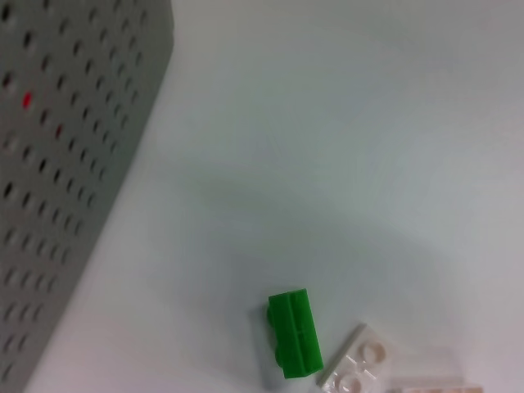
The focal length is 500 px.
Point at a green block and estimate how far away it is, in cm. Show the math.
Position in the image: (297, 352)
Endpoints: (276, 338), (314, 330)
Span in the image = √((314 − 276)² + (338 − 330)²) = 39 px
True span ≈ 1.6 cm
Distance = focal length × true span ÷ span in the image = 500 × 1.6 ÷ 39 = 20.5 cm
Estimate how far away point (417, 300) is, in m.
0.209
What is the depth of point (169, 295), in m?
0.207
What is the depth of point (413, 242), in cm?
21.4
